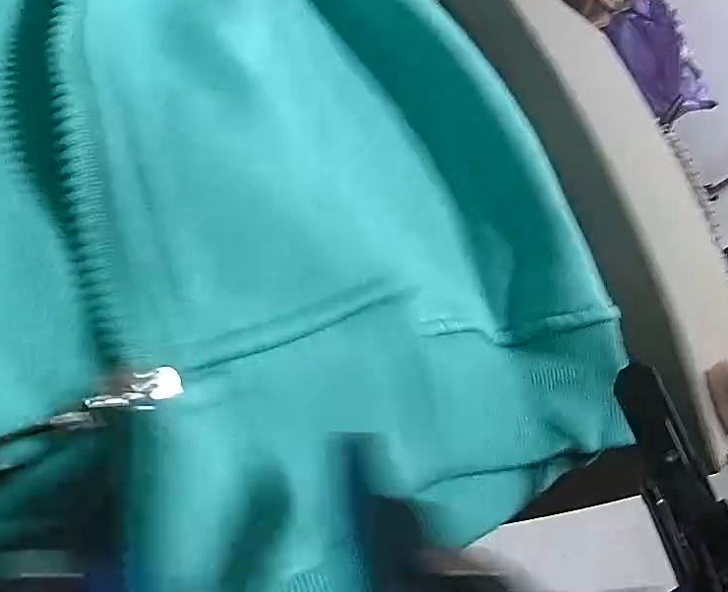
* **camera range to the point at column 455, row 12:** 407 mm
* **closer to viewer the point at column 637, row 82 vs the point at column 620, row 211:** the point at column 620, row 211
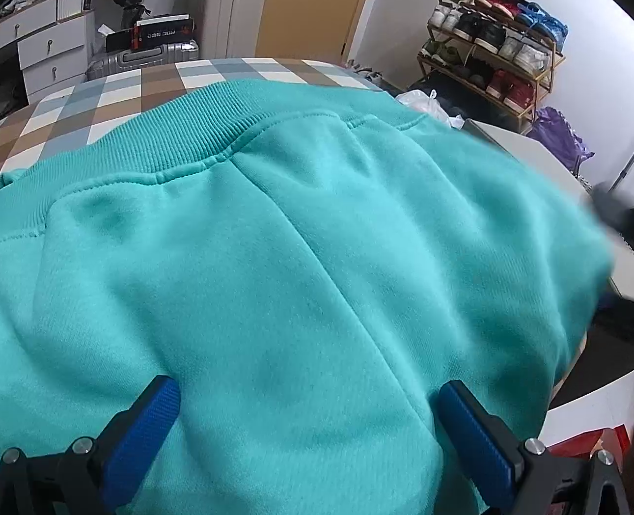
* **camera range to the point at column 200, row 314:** 105 mm
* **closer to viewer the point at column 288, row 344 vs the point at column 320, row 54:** the point at column 288, row 344
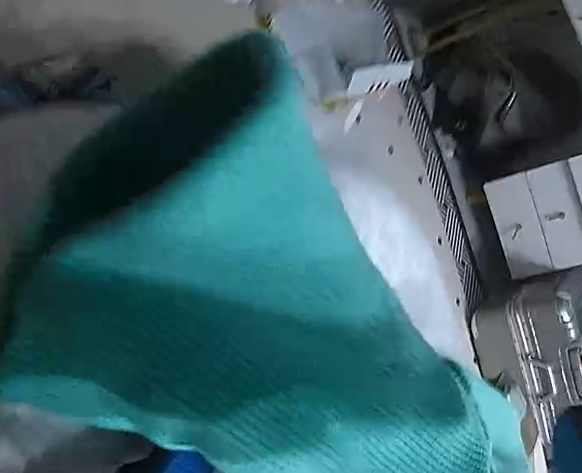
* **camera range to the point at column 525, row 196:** 1444 mm
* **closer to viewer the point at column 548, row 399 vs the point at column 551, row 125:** the point at column 548, row 399
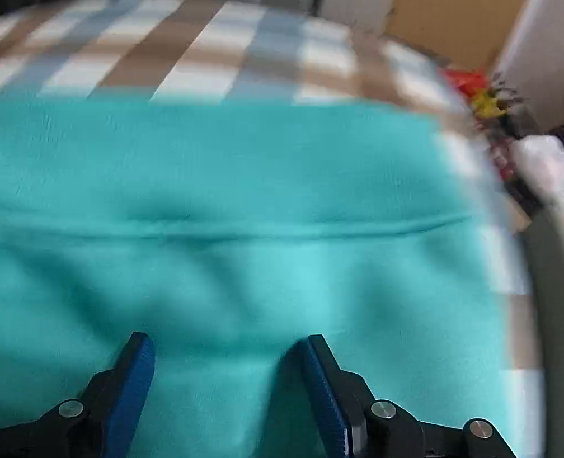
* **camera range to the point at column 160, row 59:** 315 mm
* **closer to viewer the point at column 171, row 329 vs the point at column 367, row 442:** the point at column 367, row 442
